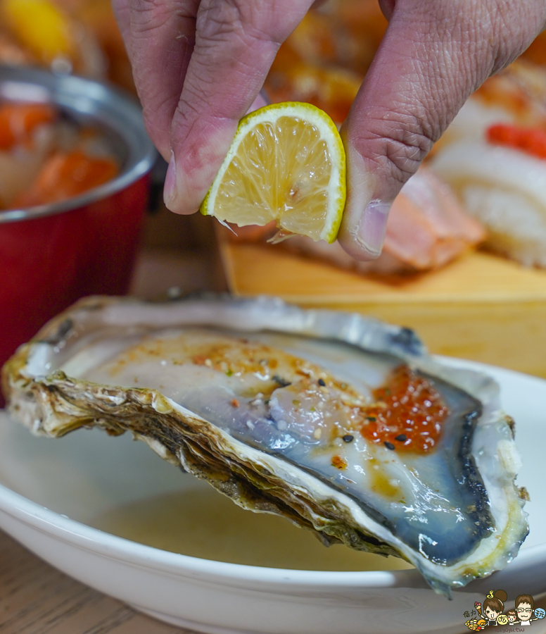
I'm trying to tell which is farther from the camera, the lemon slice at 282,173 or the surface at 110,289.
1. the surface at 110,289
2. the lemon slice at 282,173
1.
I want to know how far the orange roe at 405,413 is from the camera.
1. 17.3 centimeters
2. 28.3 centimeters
2.
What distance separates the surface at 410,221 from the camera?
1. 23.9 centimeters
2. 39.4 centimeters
2.
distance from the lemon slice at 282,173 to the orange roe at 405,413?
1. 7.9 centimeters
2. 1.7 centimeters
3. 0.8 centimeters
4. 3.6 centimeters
1.
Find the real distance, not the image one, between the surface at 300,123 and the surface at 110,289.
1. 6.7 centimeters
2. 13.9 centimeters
2.
